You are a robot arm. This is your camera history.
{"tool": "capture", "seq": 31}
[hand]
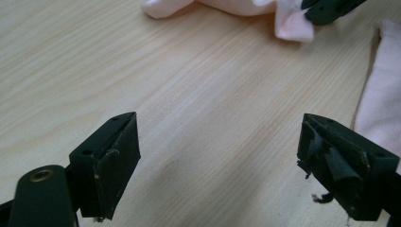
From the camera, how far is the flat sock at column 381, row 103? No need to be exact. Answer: 154 millimetres
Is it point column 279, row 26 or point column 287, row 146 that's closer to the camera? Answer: Point column 287, row 146
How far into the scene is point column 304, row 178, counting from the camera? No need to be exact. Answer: 128 millimetres
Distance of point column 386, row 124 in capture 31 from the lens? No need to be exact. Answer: 145 millimetres
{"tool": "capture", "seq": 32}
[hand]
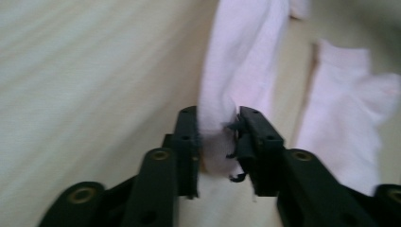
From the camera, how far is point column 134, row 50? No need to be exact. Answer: 122 millimetres
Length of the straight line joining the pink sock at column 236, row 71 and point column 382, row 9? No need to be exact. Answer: 253 millimetres
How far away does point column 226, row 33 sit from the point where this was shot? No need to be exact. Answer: 96 millimetres
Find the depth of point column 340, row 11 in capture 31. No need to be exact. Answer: 154 millimetres
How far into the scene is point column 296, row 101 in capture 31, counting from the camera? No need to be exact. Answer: 153 millimetres
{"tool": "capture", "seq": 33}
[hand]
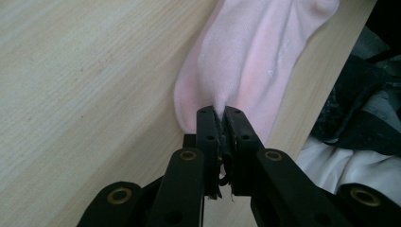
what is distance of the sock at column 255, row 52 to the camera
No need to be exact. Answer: 129 millimetres
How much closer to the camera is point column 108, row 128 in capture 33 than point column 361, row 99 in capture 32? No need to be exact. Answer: 64 millimetres
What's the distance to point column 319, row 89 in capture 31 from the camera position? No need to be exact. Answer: 159 millimetres
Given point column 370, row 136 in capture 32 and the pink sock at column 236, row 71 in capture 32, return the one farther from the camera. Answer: Point column 370, row 136 in capture 32
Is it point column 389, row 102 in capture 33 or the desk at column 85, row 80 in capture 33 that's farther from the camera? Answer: Point column 389, row 102 in capture 33
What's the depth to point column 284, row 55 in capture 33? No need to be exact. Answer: 161 millimetres
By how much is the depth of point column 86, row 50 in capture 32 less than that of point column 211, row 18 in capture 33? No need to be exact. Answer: 32 millimetres
